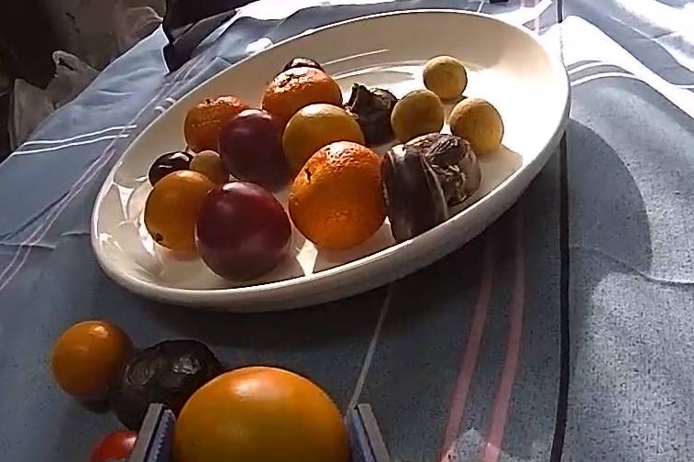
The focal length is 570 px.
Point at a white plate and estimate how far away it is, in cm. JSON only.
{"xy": [383, 52], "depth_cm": 33.9}
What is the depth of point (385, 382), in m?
0.188
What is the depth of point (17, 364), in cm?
27.7
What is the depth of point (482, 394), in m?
0.167
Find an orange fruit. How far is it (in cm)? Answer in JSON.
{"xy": [260, 441], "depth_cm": 10.6}
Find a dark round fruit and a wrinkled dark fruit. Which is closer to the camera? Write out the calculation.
Dark round fruit: pixel (246, 230), depth ≈ 22.9 cm
Wrinkled dark fruit: pixel (169, 371), depth ≈ 20.1 cm
Compare the depths: 20.1 < 22.9
Answer: wrinkled dark fruit
